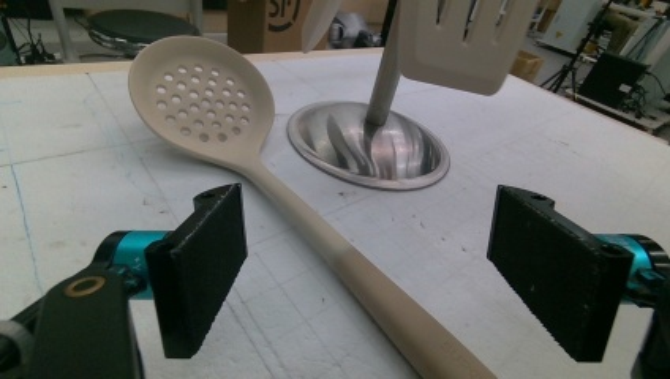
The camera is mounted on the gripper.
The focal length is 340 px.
depth to pixel x=493, y=297: 19.7 cm
range to pixel x=446, y=168: 29.5 cm
farther object (pixel x=283, y=108 | pixel x=177, y=212): Pixel x=283, y=108
est. distance pixel x=424, y=95 to pixel x=51, y=262: 39.9 cm
depth to pixel x=252, y=30: 164.5 cm
greater camera distance (pixel x=51, y=262, pixel x=424, y=95): Pixel x=424, y=95
